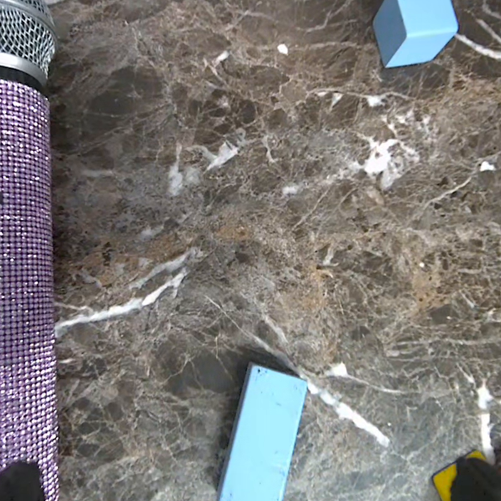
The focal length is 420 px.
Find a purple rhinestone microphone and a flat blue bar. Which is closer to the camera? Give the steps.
Purple rhinestone microphone: at (5, 263), depth ≈ 17.6 cm
Flat blue bar: at (261, 442), depth ≈ 19.6 cm
Compare the depths: 17.6 < 19.6
Answer: purple rhinestone microphone
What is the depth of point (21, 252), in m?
0.180
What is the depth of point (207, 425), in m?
0.209
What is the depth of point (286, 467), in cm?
19.5
